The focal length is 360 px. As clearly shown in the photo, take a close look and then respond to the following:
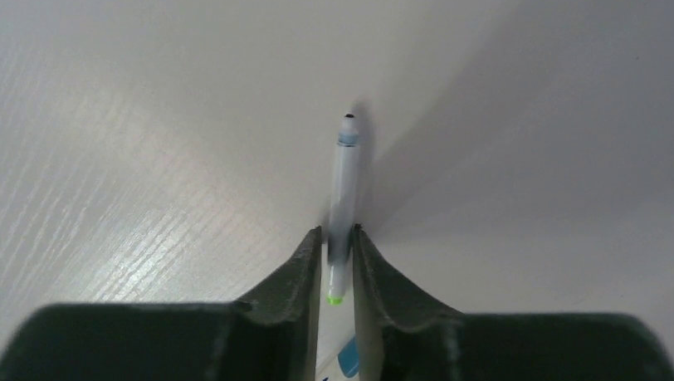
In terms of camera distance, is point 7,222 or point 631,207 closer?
point 631,207

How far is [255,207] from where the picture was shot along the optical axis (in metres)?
0.15

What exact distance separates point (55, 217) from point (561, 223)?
0.22m

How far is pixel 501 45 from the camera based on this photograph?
0.378 feet

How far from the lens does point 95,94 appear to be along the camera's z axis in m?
0.14

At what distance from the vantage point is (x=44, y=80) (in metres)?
0.14

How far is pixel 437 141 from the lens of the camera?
13.0cm

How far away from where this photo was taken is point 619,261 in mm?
139

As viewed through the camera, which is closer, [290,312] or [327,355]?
[290,312]

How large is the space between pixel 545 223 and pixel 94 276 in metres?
0.21

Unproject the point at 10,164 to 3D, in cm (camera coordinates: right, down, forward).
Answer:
(-14.4, -1.1, 15.8)

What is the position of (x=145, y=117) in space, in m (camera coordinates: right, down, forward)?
(-0.075, -0.029, 0.141)

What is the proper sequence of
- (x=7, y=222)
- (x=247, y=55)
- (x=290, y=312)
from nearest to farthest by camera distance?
(x=290, y=312), (x=247, y=55), (x=7, y=222)

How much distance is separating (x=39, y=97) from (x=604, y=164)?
21.8cm

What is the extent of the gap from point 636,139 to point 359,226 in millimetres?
102

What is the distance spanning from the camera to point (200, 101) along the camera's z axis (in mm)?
136

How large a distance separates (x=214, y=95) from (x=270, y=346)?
0.11 meters

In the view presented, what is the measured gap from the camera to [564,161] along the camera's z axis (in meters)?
0.13

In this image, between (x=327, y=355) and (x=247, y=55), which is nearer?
(x=247, y=55)

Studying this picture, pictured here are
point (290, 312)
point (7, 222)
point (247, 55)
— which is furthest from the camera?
point (7, 222)

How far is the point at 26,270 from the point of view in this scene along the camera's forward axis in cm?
18.3

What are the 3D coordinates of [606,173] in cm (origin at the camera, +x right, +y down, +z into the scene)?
(9.7, -0.6, 12.7)

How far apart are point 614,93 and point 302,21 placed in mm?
106
